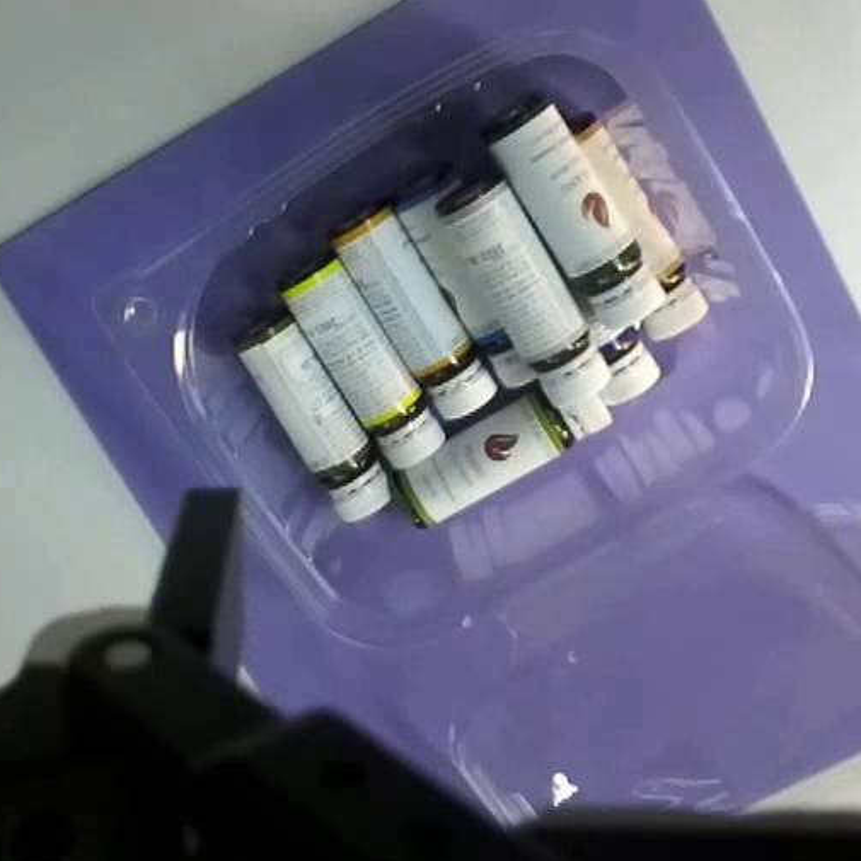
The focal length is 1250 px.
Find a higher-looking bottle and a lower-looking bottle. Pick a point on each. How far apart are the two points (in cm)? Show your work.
Higher-looking bottle: pixel (679, 312), depth ≈ 41.5 cm
Lower-looking bottle: pixel (490, 454), depth ≈ 42.9 cm
Difference across the image ≈ 7.8 cm
Depth difference = 42.9 − 41.5 = 1.4 cm
Total distance = √(difference across the image² + depth difference²) = √(7.8² + 1.4²) = 7.9 cm
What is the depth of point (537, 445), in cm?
42.9
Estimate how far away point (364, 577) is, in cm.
46.9
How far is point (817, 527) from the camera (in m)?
0.45
